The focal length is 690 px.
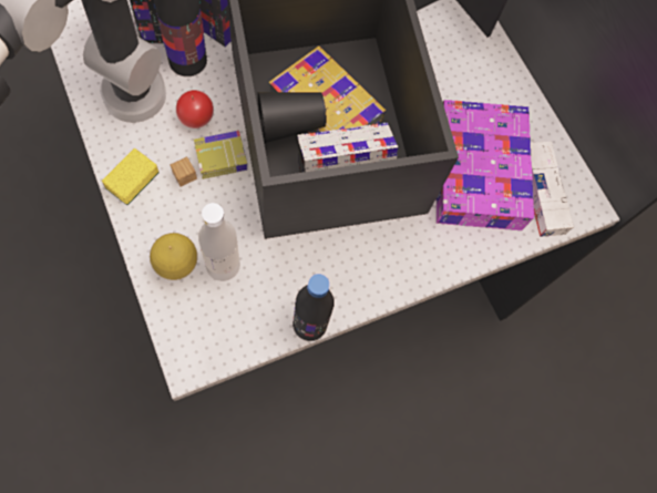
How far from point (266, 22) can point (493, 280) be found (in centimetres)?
98.2

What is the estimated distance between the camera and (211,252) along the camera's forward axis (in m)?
1.052

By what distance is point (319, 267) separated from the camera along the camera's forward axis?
120.7cm

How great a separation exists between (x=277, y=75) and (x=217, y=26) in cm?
14.6

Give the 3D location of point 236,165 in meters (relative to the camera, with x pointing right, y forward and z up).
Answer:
(-0.165, 1.233, 0.146)

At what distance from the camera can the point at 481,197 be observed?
1.210 metres

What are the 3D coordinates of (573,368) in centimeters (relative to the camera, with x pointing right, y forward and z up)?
(66.7, 192.2, -33.3)

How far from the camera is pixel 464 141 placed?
124.7 cm

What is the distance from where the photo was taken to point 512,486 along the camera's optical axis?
180.0 centimetres

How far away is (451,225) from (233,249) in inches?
16.30

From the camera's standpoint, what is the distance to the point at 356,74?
53.05 inches

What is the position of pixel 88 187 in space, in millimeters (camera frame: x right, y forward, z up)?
(-707, 1995, 173)

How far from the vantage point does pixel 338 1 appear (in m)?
1.254

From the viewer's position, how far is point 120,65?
1.140m

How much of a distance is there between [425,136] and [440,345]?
2.938 ft

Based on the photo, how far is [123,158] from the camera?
1.215 metres
